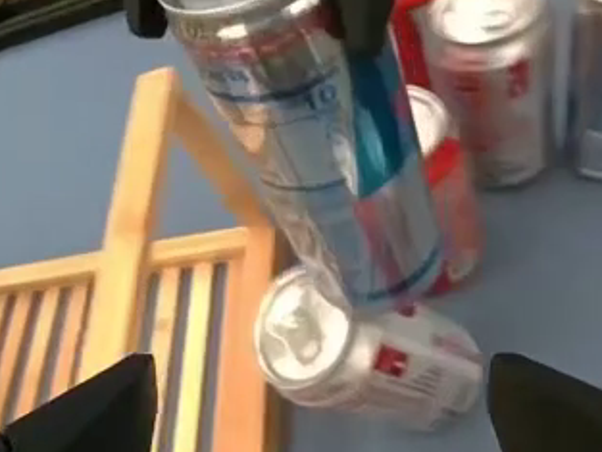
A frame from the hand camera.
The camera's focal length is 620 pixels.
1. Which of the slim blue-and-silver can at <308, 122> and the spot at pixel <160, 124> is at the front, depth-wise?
slim blue-and-silver can at <308, 122>
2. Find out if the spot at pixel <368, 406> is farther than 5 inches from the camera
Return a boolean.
true
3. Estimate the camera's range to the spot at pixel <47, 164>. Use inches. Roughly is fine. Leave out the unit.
23
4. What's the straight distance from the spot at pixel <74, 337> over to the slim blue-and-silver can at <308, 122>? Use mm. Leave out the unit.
357
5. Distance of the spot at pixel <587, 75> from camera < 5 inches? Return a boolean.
false
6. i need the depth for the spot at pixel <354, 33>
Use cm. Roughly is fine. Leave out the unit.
14
